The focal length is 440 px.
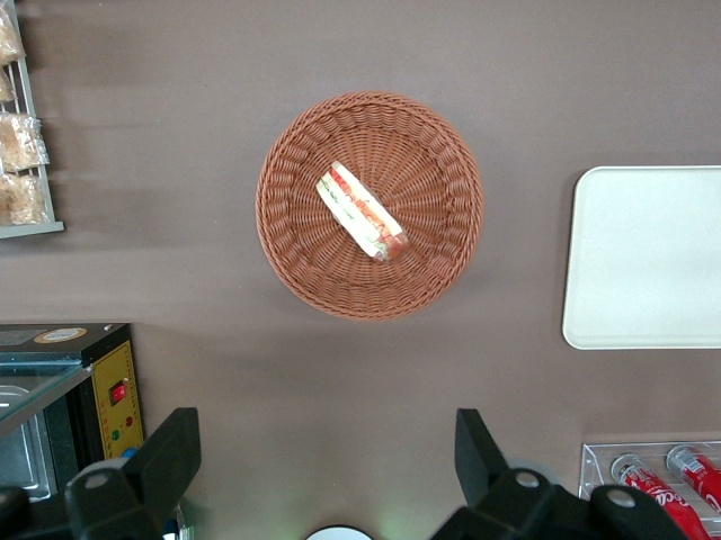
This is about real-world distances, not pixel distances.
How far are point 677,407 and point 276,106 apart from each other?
751mm

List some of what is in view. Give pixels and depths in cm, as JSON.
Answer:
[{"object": "sandwich", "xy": [361, 212], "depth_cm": 52.1}, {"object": "basket", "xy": [293, 259], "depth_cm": 60.2}]

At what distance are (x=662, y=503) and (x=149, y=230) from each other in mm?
825

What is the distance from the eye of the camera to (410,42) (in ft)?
1.873

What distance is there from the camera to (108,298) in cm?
64.7

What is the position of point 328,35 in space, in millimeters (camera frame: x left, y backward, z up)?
(46, -570, 316)

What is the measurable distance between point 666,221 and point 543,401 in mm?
316

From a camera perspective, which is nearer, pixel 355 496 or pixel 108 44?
pixel 108 44

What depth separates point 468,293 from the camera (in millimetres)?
640

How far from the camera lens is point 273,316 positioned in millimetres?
651

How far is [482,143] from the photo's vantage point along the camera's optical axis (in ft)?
1.955

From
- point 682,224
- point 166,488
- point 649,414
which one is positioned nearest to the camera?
point 166,488

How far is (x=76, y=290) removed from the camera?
645 millimetres

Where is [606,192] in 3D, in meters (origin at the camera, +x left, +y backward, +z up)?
(-0.339, -0.605, 0.116)

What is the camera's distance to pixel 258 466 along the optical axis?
703 mm

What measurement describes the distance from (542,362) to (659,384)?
0.612 feet

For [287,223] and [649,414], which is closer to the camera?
[287,223]

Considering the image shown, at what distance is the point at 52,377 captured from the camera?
0.517m
